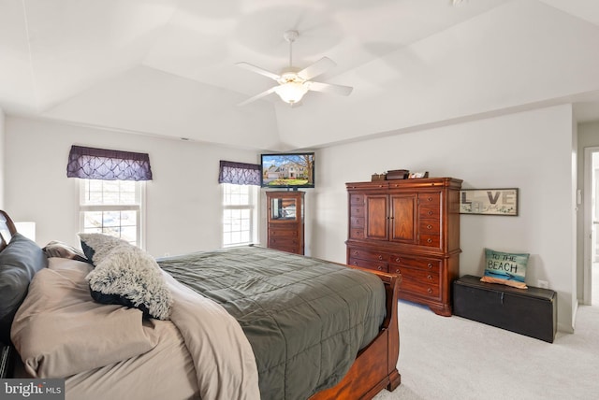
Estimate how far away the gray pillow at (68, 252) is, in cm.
178.2
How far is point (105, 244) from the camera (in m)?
1.65
